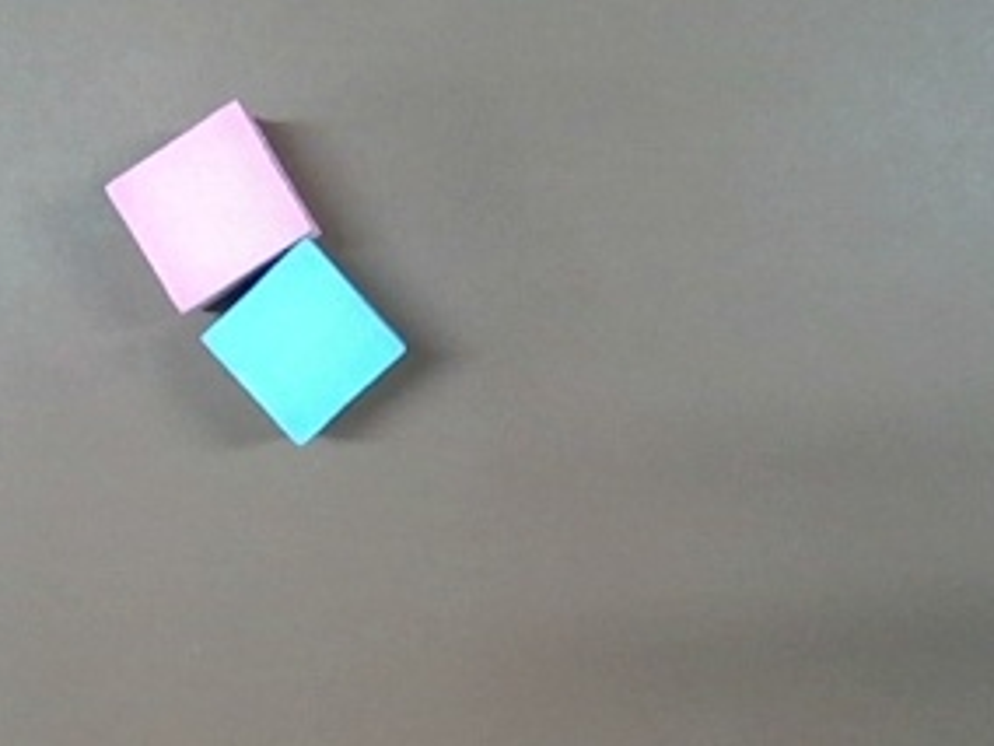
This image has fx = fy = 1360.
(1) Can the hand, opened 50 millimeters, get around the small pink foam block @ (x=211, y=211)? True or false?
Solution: false
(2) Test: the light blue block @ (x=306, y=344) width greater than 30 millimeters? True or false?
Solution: true
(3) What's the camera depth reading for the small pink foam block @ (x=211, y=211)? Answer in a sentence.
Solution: That's 542 millimeters.
